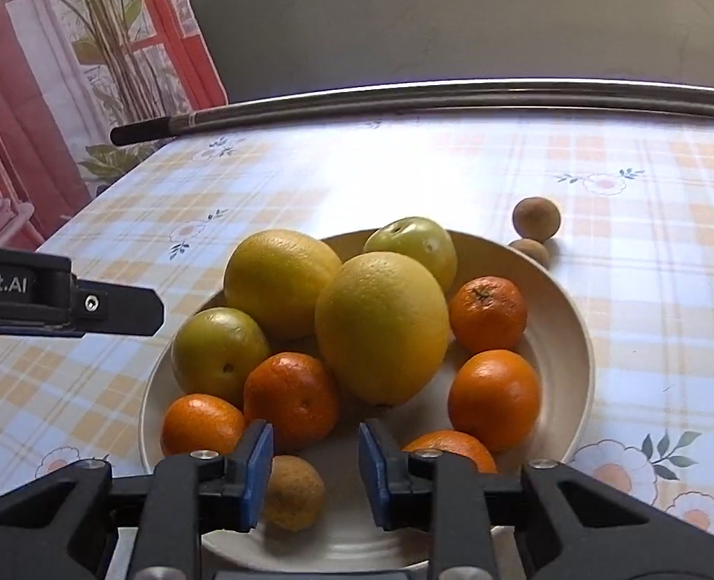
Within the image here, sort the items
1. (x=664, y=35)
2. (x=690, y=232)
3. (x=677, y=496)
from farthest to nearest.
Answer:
(x=664, y=35) → (x=690, y=232) → (x=677, y=496)

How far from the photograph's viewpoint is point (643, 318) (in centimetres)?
23.0

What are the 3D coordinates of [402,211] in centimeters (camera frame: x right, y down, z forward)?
(3.2, -5.4, 35.7)

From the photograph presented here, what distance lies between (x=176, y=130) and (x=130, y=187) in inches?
5.73

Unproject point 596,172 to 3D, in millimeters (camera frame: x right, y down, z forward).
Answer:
(176, -86, 346)

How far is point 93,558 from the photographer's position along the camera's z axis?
0.065 m

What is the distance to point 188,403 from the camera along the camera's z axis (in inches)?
7.60

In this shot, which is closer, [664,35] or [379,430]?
[379,430]

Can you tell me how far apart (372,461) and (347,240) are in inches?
7.67

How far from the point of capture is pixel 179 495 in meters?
0.075

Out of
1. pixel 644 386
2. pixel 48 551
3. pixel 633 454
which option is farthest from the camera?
pixel 644 386

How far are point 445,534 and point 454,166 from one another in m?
0.356

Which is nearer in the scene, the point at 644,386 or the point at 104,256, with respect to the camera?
the point at 644,386

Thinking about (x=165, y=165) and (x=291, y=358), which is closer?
(x=291, y=358)

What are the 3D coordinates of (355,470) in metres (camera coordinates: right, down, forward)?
(0.000, 0.071, 0.198)

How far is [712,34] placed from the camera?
1024mm

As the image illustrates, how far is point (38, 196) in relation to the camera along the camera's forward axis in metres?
0.775

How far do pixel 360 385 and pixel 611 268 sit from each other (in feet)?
0.532

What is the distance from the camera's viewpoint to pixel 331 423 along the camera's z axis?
0.669 feet

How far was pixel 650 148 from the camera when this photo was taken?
35.9 centimetres

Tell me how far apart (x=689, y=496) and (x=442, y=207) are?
0.245 meters

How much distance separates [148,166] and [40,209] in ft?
1.222

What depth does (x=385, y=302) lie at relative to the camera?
0.638 ft
